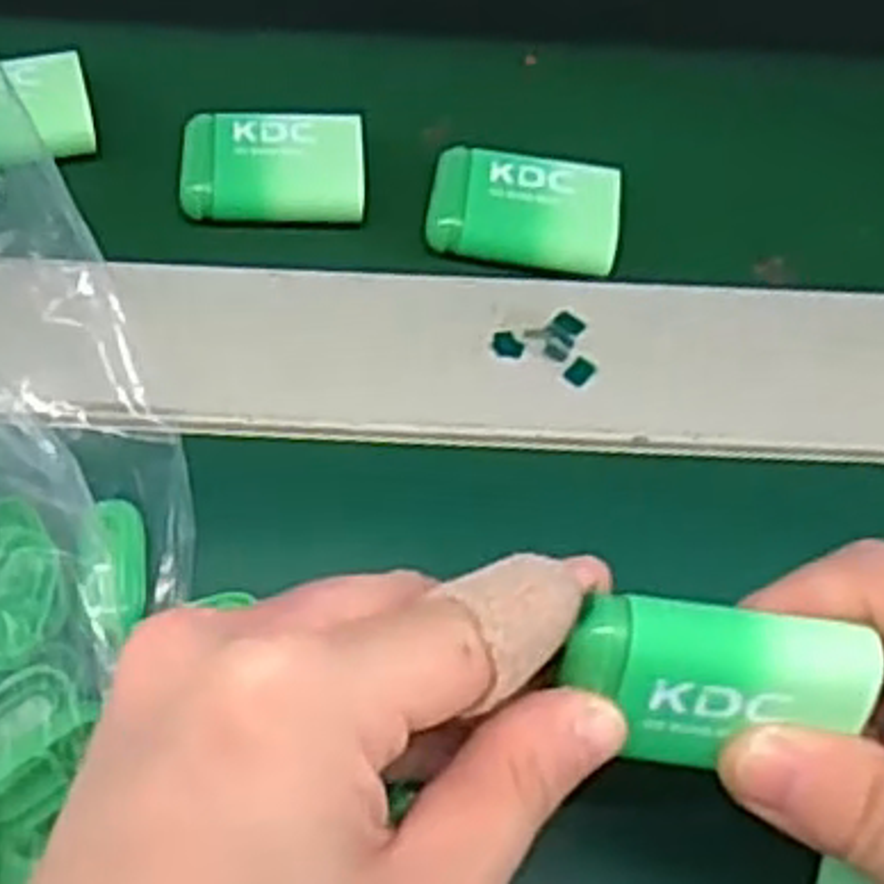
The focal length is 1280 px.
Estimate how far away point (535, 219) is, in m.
0.347
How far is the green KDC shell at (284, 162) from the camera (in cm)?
36.0
